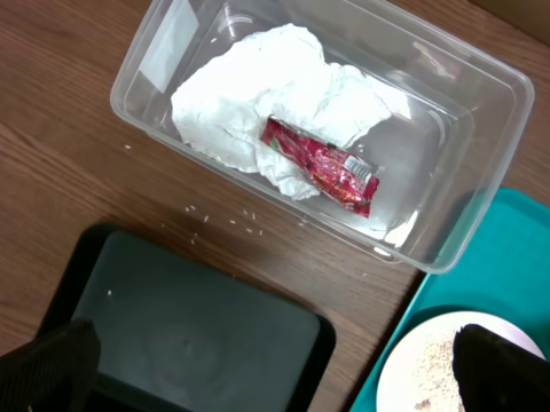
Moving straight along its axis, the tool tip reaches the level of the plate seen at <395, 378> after 20.1 cm.
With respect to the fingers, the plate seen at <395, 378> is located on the right.
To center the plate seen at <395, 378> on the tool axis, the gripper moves 12.3 cm right and 26.2 cm down.
